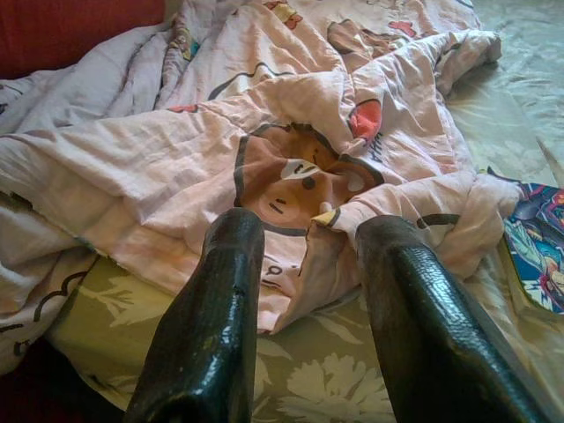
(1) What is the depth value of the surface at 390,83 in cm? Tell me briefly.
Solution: 50.5 cm, roughly.
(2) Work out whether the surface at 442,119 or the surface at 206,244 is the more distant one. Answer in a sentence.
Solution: The surface at 442,119 lies farther out.
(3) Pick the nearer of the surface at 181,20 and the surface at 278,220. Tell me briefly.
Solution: Looks like the surface at 278,220.
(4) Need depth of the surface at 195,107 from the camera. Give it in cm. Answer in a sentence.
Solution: It's roughly 44.2 cm from the lens.
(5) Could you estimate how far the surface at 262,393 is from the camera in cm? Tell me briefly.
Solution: 33.4 cm or so.
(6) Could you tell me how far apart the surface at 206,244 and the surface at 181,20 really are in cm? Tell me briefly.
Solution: About 68.9 cm.
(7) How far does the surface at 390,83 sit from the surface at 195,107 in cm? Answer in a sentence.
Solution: It's about 27.4 cm.
